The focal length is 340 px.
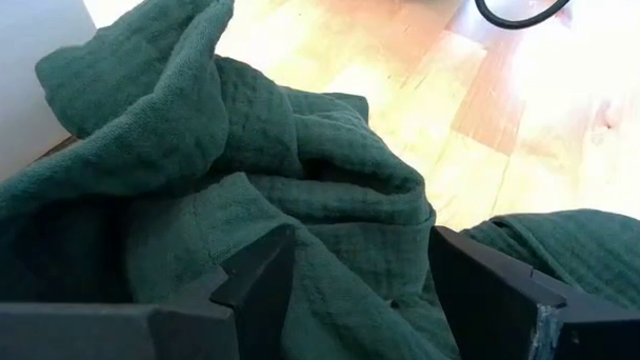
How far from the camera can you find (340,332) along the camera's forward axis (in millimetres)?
102

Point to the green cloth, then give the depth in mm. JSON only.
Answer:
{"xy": [245, 148], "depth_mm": 121}

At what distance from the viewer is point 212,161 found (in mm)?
118

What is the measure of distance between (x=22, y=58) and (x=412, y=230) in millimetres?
198

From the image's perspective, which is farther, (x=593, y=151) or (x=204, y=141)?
(x=593, y=151)

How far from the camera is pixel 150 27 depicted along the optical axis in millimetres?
114

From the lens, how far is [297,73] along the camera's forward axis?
0.279 metres

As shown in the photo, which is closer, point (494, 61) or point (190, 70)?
point (190, 70)

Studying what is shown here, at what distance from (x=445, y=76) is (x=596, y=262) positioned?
0.195 meters

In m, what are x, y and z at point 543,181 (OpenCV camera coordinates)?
(0.158, 0.001, 0.238)

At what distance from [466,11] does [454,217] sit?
0.964 feet

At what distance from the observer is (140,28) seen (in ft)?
0.376

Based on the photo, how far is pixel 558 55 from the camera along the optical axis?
0.354 meters

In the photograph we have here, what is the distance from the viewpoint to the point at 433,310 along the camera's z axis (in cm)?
14.0

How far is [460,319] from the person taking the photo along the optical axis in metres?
0.081

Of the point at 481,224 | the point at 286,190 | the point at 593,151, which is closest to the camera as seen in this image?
the point at 286,190

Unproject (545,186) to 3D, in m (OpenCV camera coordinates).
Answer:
(0.157, 0.005, 0.235)

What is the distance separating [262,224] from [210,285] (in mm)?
42
